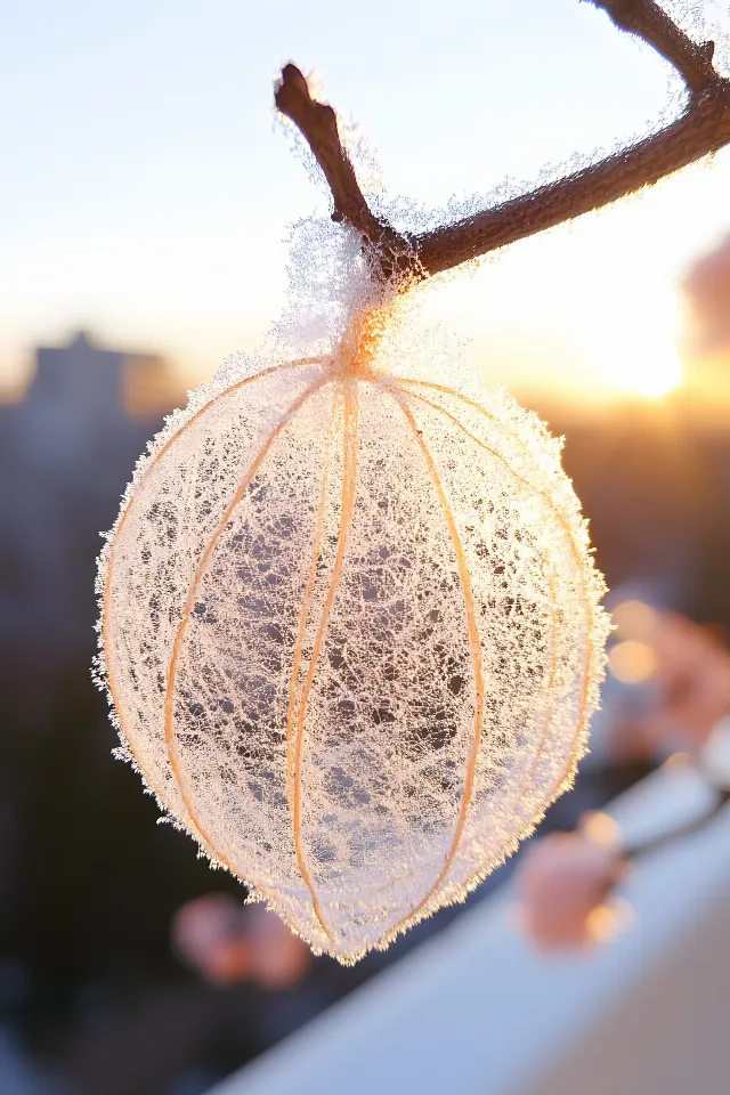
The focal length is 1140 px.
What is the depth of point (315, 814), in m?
0.084
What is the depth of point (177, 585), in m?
0.082
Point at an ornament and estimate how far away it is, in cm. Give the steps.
Pixel: (350, 633)
Endpoints: (350, 323), (373, 943)
Apparent span = √((373 - 350)² + (943 - 323)²) = 620 px
Real span ≈ 4.5 cm
Distance from the camera = focal length · real span / apparent span = 1140 · 4.5 / 620 = 8.3 cm
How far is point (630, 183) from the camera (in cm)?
7.6
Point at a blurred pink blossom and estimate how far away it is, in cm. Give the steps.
Pixel: (570, 885)
Endpoints: (541, 949), (602, 814)
Apparent span = √((602 - 541)² + (949 - 814)²) = 148 px
Real span ≈ 2.7 cm
Distance from the camera = focal length · real span / apparent span = 1140 · 2.7 / 148 = 20.8 cm
